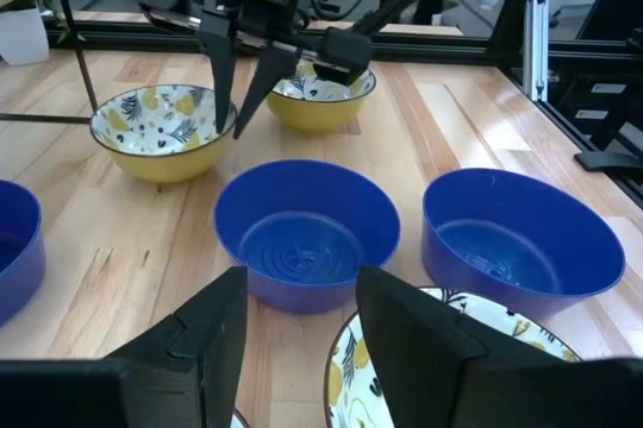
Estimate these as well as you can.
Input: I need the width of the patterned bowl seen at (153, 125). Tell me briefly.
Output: 4.4 inches
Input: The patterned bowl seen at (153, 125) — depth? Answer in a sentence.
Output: The camera is 14.3 inches from the patterned bowl seen at (153, 125).
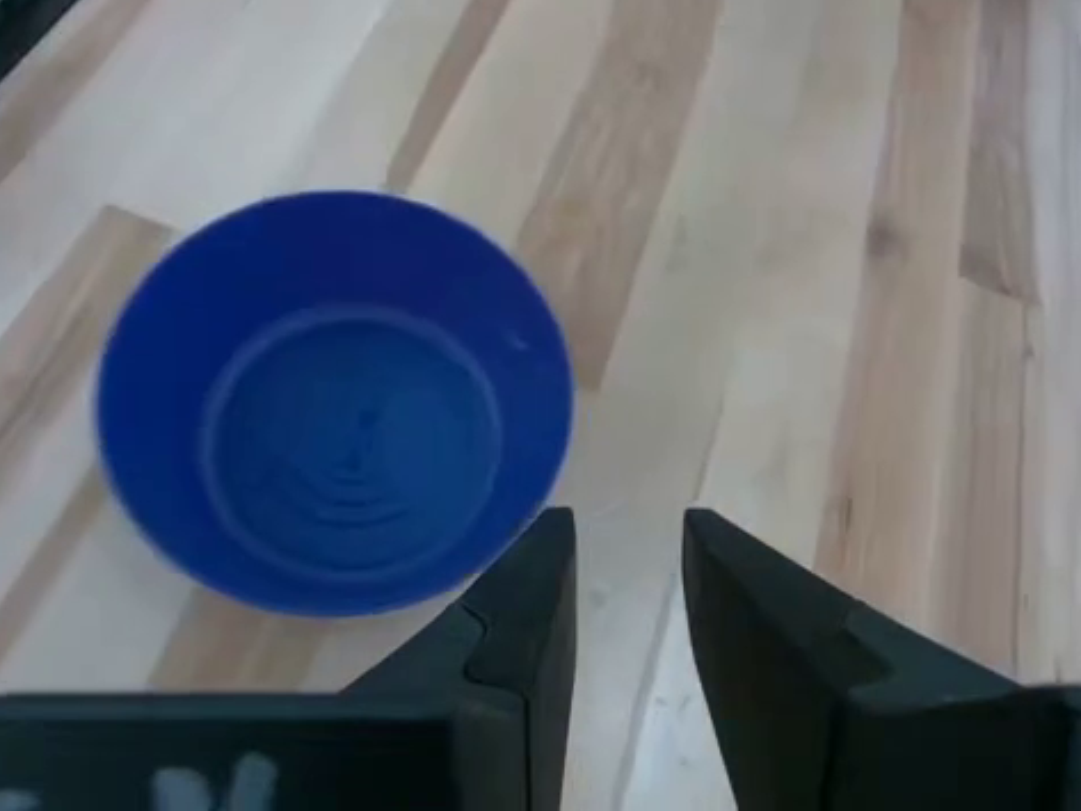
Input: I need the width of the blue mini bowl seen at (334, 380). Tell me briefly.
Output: 4.6 inches
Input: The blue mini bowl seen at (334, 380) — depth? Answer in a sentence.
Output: The camera is 9.1 inches from the blue mini bowl seen at (334, 380).
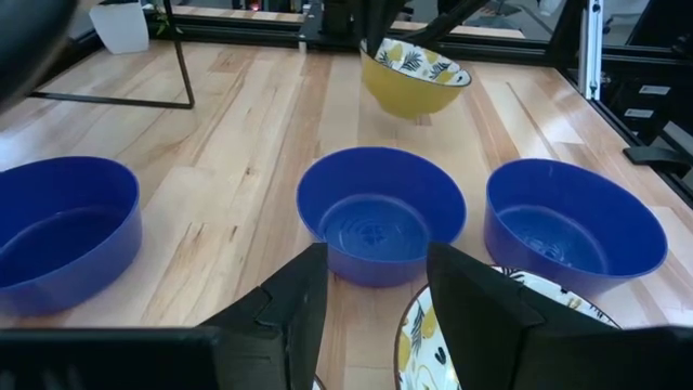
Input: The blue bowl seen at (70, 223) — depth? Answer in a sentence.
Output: The camera is 10.7 inches from the blue bowl seen at (70, 223).
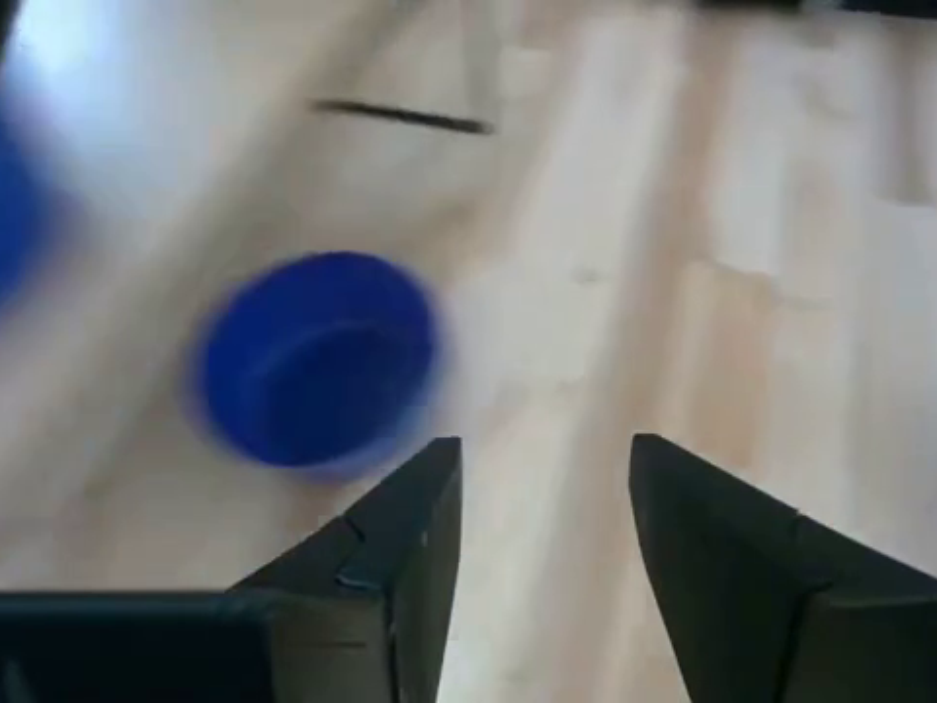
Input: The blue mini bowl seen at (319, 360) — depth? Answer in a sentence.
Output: The camera is 13.7 inches from the blue mini bowl seen at (319, 360).
